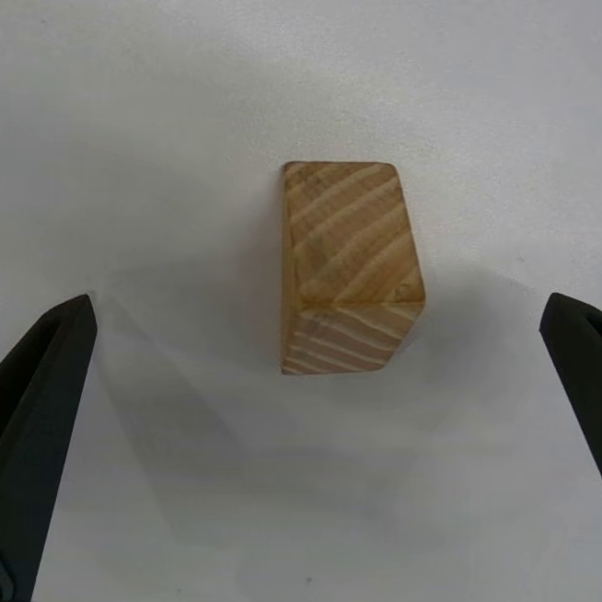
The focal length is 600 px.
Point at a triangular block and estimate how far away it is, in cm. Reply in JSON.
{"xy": [348, 266], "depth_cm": 11.8}
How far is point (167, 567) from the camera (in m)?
0.158
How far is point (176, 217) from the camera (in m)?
0.128
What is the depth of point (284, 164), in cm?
12.7
